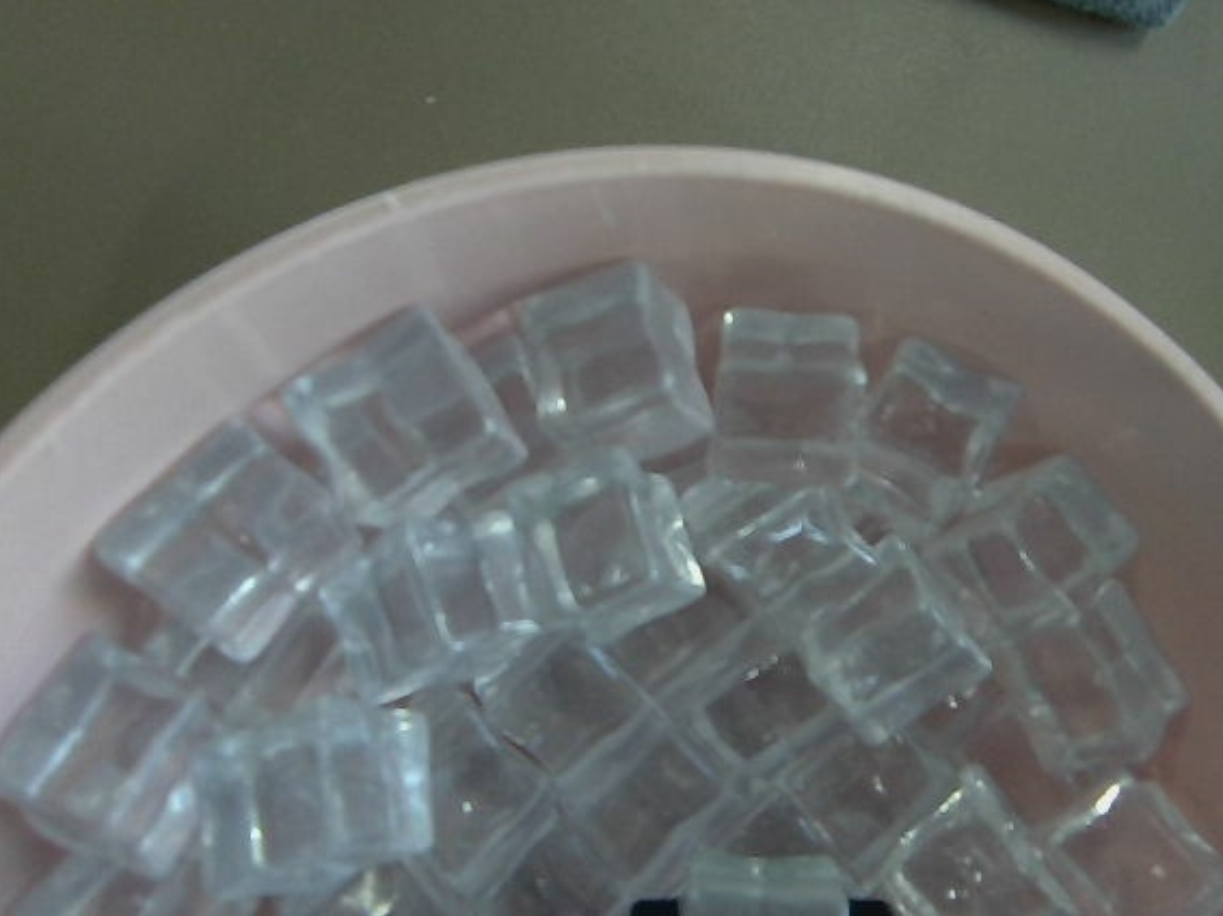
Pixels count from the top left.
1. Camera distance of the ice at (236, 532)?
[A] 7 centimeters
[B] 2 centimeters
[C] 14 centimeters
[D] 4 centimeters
[C] 14 centimeters
